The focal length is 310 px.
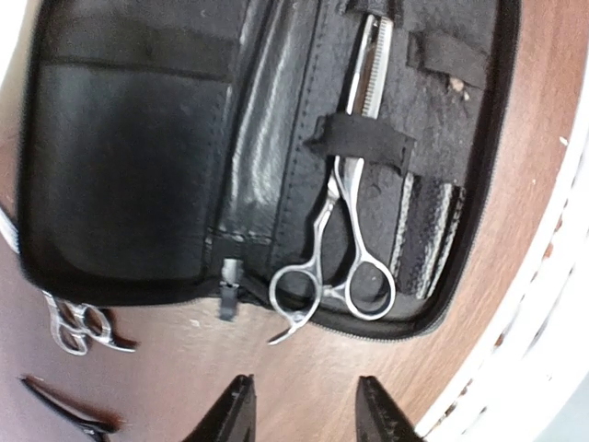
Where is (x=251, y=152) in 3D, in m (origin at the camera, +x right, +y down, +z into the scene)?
(-0.022, -0.033, 0.129)

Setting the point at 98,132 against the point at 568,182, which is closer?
the point at 98,132

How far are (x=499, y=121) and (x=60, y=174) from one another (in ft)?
0.610

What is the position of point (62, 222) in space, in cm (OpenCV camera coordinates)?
(-10.0, -0.3, 10.3)

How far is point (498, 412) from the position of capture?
0.550ft

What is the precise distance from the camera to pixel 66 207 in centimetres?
10.2

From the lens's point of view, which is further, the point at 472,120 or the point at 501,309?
the point at 501,309

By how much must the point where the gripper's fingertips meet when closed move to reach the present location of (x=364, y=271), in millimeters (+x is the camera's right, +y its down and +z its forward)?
(27, -34, 45)

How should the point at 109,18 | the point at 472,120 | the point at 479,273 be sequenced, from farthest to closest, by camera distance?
1. the point at 479,273
2. the point at 472,120
3. the point at 109,18

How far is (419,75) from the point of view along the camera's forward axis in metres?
0.117

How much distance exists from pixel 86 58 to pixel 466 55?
157 mm

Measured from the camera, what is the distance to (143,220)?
0.120 metres

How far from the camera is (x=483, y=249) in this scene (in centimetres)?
14.2

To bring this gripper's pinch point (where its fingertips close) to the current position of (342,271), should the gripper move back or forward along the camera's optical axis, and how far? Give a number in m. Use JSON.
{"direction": "forward", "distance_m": 0.046}

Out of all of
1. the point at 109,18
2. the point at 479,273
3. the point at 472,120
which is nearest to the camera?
the point at 109,18

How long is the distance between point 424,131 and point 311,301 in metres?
0.092

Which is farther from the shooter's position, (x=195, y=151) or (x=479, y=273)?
(x=479, y=273)

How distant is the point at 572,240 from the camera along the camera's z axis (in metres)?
0.138

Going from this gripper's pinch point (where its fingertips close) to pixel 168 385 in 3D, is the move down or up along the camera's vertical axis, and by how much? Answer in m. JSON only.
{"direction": "down", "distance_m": 0.048}

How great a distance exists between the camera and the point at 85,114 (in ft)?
0.314

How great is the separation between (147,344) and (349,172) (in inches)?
6.02

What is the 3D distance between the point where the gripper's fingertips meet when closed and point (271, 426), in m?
0.114

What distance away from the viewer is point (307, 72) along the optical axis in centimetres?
12.0

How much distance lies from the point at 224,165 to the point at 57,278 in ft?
0.298

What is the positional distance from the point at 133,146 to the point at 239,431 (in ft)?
0.356

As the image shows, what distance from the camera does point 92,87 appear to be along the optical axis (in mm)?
93

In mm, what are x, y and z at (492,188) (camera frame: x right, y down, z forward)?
(96, -21, 135)
